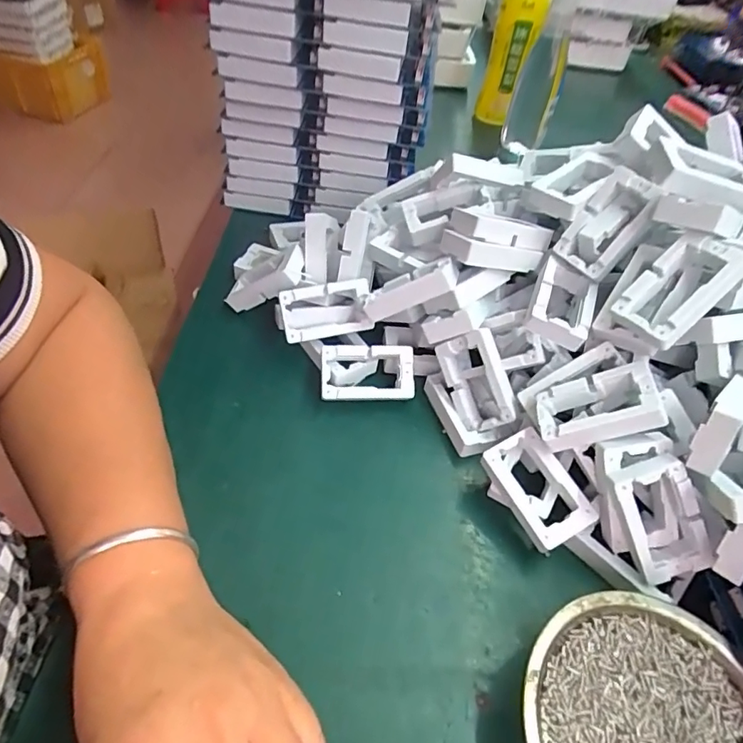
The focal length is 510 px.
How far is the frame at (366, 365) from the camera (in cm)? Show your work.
Edge pixels: (320, 372), (414, 373)
Physical size ≈ 7.0 cm
Size in pixels = √((414 − 320)² + (373 − 372)²) = 94 px
Depth = focal length × physical size ÷ size in pixels = 510 × 7.0 ÷ 94 = 38.0 cm
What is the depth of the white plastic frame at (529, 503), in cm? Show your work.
Edge pixels: (495, 444), (570, 538)
Physical size ≈ 7.5 cm
Size in pixels = √((570 − 495)² + (538 − 444)²) = 120 px
Depth = focal length × physical size ÷ size in pixels = 510 × 7.5 ÷ 120 = 31.9 cm
